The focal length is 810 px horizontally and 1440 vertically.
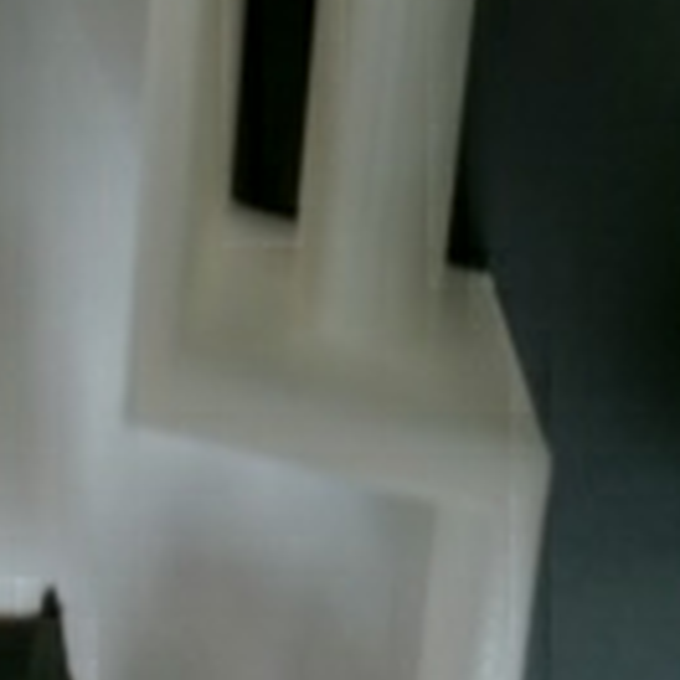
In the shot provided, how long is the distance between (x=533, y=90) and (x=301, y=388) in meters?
0.04

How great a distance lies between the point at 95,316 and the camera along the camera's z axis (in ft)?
0.30

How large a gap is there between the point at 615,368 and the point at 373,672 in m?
0.04

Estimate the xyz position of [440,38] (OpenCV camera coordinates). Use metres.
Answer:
(0.009, -0.015, 0.069)

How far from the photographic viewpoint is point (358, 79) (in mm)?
70

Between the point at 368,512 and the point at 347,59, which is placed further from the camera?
the point at 368,512

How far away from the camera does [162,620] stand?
0.323 feet

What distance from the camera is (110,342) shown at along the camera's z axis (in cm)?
9.2

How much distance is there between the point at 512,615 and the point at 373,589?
0.105 feet

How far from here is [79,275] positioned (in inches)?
3.58

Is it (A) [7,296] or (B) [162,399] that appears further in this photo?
(A) [7,296]

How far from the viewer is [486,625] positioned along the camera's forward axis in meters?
0.07

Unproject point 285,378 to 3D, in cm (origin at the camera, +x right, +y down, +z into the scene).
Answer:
(-0.4, 0.2, 6.4)

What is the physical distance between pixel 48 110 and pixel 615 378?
0.07m

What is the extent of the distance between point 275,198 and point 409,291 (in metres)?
0.02

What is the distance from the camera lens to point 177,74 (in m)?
0.06

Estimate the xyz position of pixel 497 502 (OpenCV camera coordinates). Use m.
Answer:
(0.013, 0.007, 0.065)

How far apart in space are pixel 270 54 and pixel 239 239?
0.01 meters

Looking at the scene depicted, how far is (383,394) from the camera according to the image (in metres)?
0.07

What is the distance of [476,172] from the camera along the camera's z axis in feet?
0.30
